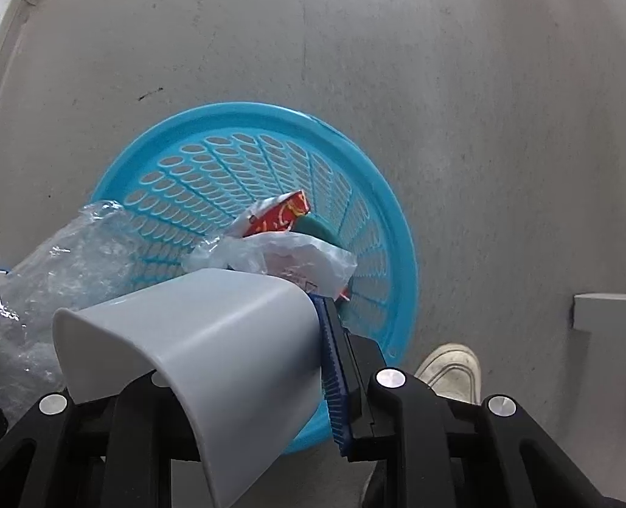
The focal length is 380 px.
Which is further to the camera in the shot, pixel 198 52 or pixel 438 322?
pixel 198 52

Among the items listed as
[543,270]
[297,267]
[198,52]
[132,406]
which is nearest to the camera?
[132,406]

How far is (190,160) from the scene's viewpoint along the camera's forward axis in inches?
12.43

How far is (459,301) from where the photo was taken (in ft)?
1.583

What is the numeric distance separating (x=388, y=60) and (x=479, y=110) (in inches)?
6.25

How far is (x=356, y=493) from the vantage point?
0.477m

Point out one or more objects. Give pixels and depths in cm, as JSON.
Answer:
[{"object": "grey plastic cup", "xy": [213, 344], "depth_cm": 8.0}, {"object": "red wrapper", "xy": [279, 216], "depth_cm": 39.8}]

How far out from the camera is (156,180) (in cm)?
31.0

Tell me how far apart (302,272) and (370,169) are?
15.9 cm

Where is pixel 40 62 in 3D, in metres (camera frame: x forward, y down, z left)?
(0.574, -0.408, 0.590)

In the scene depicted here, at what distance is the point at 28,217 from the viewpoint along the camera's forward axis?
55.1 centimetres

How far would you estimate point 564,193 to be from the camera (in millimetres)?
474

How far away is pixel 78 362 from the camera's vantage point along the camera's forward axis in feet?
0.289

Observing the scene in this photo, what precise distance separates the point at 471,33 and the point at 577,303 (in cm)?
45.4

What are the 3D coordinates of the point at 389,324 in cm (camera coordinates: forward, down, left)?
(26.2, 5.1, -5.5)

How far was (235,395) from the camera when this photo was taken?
79 mm

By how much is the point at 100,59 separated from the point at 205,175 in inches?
18.28

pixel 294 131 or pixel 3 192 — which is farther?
pixel 3 192
